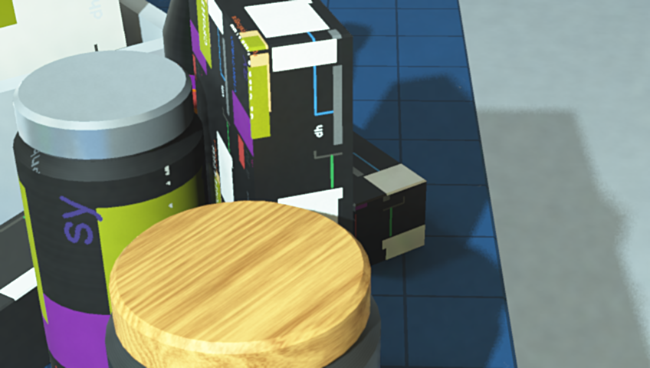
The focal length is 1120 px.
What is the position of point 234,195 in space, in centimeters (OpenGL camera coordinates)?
(-3.1, -0.4, -38.3)

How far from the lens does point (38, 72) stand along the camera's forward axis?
1.315 feet

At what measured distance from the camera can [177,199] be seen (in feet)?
1.284

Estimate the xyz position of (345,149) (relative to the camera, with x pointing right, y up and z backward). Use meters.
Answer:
(0.006, 0.011, -0.353)

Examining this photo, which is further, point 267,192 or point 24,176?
point 24,176

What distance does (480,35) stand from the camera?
2.538m

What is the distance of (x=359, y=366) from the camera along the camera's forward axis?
29.9 centimetres

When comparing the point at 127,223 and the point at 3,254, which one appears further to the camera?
the point at 3,254

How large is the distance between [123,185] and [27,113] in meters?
0.040

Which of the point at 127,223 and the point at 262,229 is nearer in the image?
the point at 262,229

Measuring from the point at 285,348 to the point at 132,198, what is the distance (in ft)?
0.393

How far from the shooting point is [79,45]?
23.67 inches

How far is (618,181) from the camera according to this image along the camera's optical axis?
6.470ft

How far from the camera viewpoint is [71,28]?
0.595 meters

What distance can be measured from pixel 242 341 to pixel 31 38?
352 millimetres

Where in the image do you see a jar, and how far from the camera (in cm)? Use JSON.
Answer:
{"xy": [100, 179], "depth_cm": 37.3}

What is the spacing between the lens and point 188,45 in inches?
20.66

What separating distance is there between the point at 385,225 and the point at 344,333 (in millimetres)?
250
